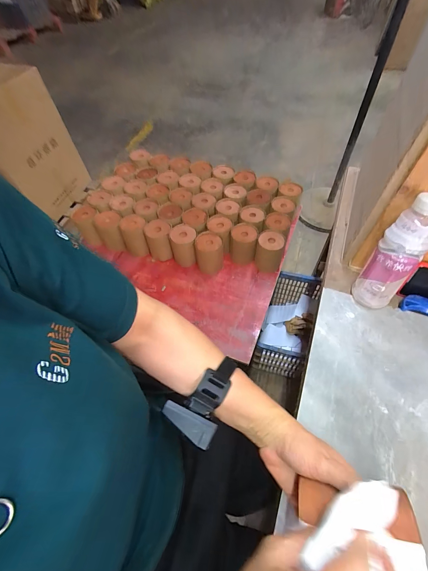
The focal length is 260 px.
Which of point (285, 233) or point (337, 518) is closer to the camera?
point (337, 518)

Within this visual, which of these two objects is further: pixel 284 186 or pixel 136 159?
pixel 136 159

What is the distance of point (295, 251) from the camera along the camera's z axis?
4.838 feet

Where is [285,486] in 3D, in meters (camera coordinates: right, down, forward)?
(0.087, 0.243, 0.301)

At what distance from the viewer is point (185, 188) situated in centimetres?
93.4

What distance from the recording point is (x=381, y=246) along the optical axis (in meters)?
0.412

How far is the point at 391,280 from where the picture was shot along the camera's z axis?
1.362ft

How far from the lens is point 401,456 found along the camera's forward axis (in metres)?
0.342

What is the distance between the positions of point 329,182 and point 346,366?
179.5cm

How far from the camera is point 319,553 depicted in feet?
0.622

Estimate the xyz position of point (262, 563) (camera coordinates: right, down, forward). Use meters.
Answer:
(0.039, 0.221, 0.195)

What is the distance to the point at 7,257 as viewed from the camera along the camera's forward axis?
0.591 ft

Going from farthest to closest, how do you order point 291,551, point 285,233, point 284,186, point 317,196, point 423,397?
point 317,196
point 284,186
point 285,233
point 423,397
point 291,551

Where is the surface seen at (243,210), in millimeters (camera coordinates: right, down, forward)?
(99, -241, 858)

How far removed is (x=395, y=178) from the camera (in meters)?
0.382

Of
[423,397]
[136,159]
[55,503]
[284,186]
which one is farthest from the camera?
[136,159]

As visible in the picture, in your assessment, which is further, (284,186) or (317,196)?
(317,196)

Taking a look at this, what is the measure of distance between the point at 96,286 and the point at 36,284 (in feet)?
0.208

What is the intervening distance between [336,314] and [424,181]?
23.8 cm

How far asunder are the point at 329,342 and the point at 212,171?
776 mm

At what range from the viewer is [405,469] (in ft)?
1.093

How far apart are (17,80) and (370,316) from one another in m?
1.602

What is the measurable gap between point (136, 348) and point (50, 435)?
0.137 metres
